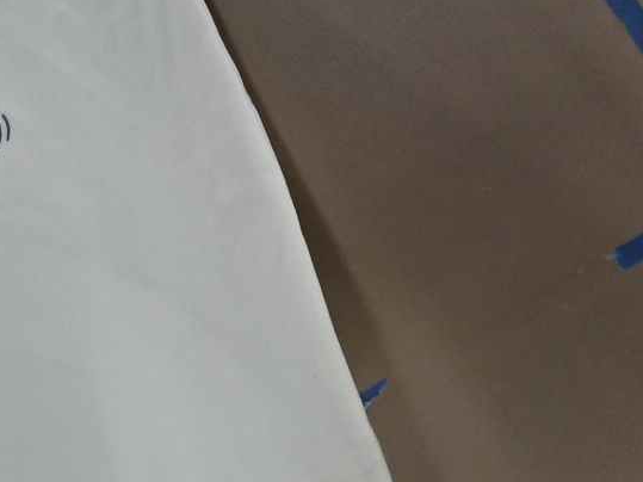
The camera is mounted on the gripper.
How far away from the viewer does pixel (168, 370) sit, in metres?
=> 0.299m
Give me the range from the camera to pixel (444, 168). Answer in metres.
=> 0.256m
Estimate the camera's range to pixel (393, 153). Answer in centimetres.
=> 26.3cm
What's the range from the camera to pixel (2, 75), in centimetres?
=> 33.1cm
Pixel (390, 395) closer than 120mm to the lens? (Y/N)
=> N
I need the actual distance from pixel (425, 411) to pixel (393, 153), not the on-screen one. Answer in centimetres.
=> 12.4cm
